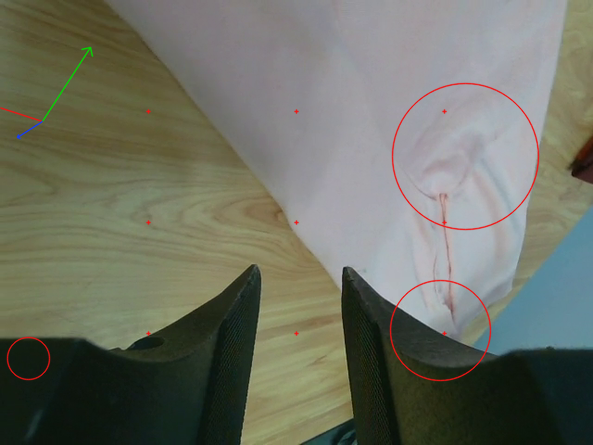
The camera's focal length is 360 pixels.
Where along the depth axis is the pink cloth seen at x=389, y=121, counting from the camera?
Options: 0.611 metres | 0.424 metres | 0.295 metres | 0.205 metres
0.205 metres
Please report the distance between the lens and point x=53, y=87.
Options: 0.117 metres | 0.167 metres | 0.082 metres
0.117 metres
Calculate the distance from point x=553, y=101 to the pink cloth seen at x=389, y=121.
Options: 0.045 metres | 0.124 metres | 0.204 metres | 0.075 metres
0.204 metres
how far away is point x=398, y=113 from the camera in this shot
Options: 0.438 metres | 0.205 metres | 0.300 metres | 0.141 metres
0.205 metres
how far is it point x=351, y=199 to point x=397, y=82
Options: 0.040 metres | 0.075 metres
0.075 metres
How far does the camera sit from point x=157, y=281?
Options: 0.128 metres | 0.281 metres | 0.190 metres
0.190 metres
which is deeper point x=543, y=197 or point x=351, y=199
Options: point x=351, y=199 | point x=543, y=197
point x=543, y=197
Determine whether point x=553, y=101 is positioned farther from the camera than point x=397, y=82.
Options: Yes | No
Yes
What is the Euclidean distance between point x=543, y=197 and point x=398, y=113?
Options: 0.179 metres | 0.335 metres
0.335 metres
